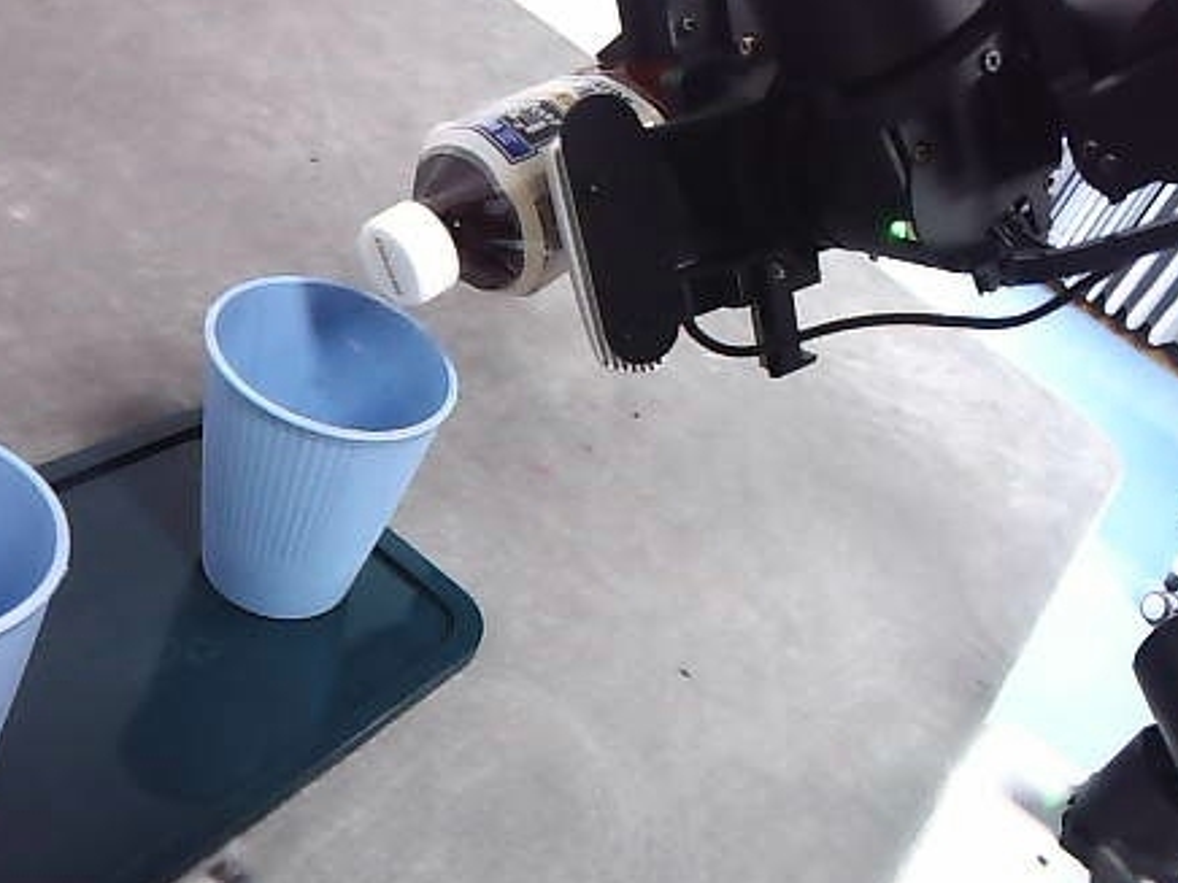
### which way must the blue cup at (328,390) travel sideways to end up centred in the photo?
Right

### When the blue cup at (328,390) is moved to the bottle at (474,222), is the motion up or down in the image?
Up

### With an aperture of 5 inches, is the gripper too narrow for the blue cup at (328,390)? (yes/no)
No

